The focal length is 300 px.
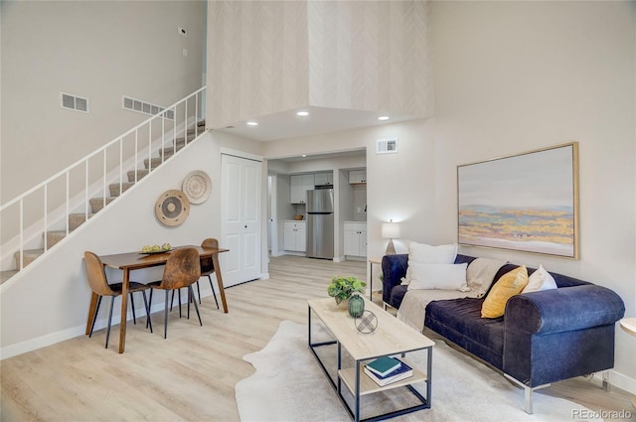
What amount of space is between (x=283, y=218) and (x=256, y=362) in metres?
6.08

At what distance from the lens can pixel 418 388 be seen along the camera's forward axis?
2.18 m

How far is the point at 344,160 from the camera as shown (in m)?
7.16

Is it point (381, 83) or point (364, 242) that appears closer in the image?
point (381, 83)

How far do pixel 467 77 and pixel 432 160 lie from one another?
3.46ft

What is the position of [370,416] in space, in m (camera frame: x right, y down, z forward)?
(0.32, 1.27, 1.86)

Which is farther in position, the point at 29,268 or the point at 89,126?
the point at 89,126

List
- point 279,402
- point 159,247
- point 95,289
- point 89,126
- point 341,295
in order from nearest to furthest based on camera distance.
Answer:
point 279,402 → point 341,295 → point 95,289 → point 159,247 → point 89,126

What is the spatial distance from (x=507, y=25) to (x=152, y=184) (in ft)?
14.5

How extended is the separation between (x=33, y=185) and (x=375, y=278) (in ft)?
15.0

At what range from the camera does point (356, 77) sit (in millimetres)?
3703

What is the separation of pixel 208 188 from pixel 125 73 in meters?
2.17

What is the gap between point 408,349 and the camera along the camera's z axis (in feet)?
5.99

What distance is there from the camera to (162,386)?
7.23 ft

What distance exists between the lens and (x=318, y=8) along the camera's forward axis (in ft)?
11.6

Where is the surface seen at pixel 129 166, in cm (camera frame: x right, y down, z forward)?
(-287, -68, 457)

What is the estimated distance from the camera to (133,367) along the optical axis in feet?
8.08

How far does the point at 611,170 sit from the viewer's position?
228 cm

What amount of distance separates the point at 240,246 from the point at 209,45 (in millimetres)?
3159

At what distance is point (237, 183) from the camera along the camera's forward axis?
199 inches

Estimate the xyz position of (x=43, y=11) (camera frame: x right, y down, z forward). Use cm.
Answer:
(-336, -244, 367)

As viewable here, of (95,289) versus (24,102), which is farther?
(24,102)

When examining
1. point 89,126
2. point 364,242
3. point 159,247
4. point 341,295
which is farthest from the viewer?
point 364,242
